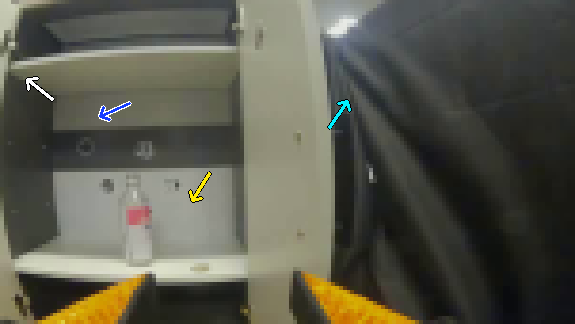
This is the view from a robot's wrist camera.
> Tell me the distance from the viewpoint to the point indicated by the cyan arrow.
50.5 inches
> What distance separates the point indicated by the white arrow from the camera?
15.3 inches
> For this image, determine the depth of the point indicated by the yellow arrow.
27.7 inches
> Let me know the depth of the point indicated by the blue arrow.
24.2 inches
